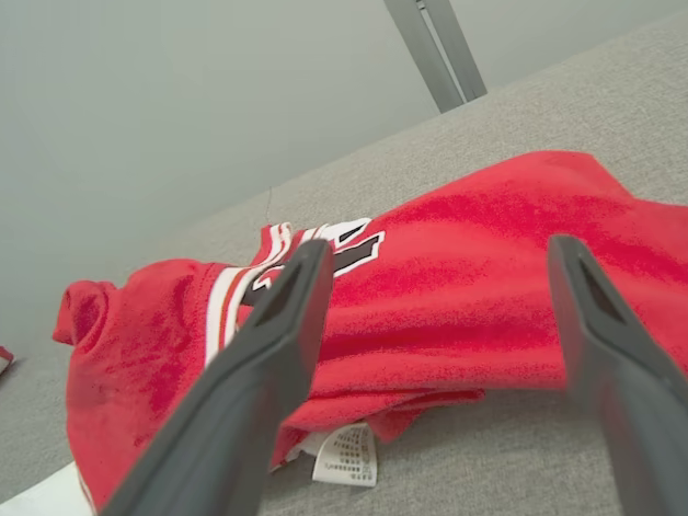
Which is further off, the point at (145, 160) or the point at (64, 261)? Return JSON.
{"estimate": "point at (64, 261)"}
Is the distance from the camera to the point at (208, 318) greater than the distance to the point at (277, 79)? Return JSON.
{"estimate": false}
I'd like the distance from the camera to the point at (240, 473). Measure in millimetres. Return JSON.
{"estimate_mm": 72}
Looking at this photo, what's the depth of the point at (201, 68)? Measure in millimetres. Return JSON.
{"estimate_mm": 765}
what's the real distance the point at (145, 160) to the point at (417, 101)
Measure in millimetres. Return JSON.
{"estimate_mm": 428}
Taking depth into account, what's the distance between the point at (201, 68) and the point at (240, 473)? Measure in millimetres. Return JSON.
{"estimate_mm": 774}
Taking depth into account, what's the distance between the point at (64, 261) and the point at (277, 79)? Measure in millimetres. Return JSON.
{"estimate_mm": 530}
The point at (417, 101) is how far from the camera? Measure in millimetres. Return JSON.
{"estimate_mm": 754}
